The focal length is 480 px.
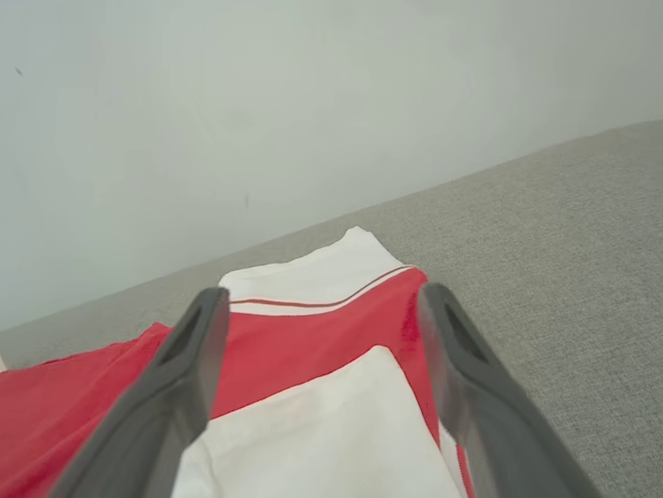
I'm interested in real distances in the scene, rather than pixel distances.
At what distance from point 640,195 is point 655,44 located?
0.353 meters

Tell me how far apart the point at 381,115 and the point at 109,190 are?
372 millimetres

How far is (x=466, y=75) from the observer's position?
0.578 meters

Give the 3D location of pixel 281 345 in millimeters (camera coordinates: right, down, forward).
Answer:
(-30, 58, 283)

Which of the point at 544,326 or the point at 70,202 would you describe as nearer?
the point at 544,326

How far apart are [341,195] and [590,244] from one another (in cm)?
38.8

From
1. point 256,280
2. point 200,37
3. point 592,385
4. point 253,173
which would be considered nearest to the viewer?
point 592,385

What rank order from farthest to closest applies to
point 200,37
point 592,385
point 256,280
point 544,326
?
point 200,37 > point 256,280 > point 544,326 > point 592,385

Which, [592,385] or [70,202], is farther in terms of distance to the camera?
[70,202]

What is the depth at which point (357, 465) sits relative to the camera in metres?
0.199

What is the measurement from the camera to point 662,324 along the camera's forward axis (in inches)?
8.62

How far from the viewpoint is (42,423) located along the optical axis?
0.318 m

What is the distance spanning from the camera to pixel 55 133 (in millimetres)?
619

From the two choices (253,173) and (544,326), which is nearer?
(544,326)

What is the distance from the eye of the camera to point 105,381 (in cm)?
33.2

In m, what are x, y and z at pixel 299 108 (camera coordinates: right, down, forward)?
(-0.039, -0.173, 0.599)

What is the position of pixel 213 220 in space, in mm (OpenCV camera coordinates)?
(-162, -39, 660)

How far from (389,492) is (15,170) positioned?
66.6 centimetres

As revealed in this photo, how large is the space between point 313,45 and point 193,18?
0.140 m

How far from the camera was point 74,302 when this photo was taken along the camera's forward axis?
0.717m

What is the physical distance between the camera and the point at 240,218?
2.158ft

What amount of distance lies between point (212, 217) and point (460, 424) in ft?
2.002

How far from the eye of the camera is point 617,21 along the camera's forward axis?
1.803 ft
